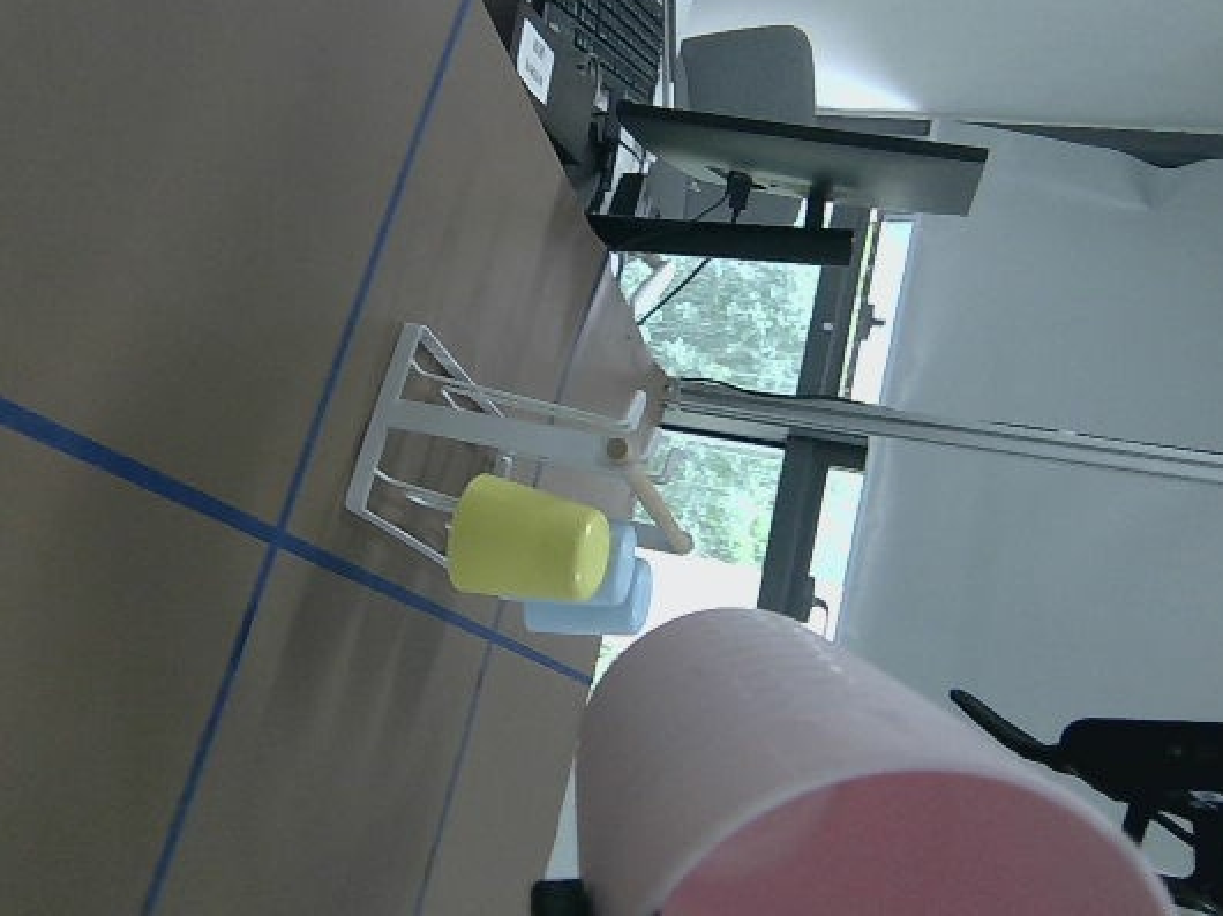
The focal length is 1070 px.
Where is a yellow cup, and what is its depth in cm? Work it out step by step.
Location: (524, 545)
Edges: (450, 529), (607, 553)
Span in pixels = √((607 - 450)² + (553 - 529)²) = 159 px
Real span ≈ 9.6 cm
Depth = focal length · real span / span in pixels = 1070 · 9.6 / 159 = 64.6 cm
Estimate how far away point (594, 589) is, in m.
0.647
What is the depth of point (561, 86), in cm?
102.4
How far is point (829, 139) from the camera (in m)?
0.906
